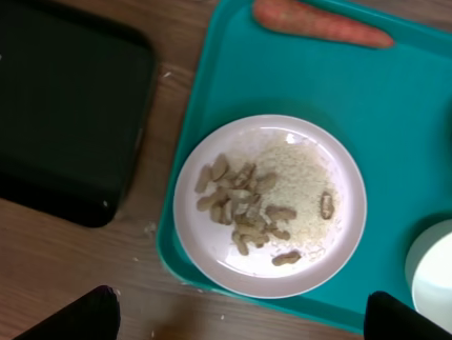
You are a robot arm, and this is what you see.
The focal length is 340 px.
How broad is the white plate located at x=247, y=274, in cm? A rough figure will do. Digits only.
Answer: 19
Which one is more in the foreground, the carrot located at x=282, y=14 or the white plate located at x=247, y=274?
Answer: carrot
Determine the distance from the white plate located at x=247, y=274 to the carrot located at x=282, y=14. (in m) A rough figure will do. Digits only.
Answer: 0.25
